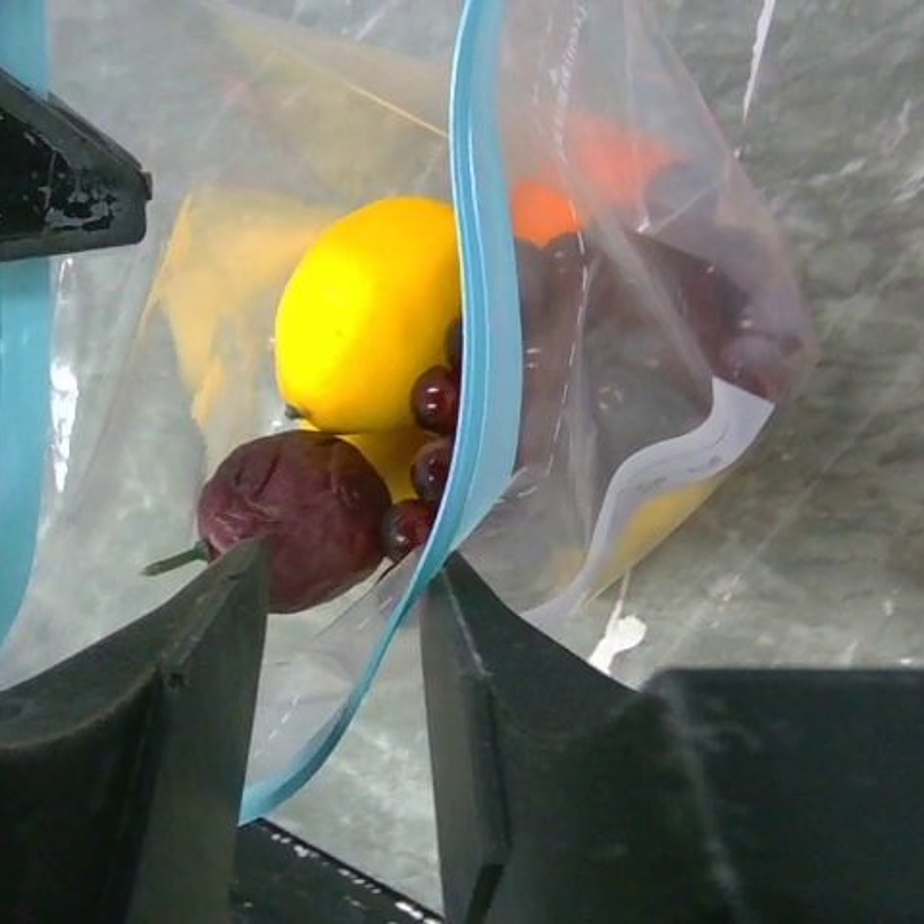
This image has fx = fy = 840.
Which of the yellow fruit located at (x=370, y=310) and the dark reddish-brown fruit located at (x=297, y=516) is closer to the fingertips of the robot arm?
the dark reddish-brown fruit

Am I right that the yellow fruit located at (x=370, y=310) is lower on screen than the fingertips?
no

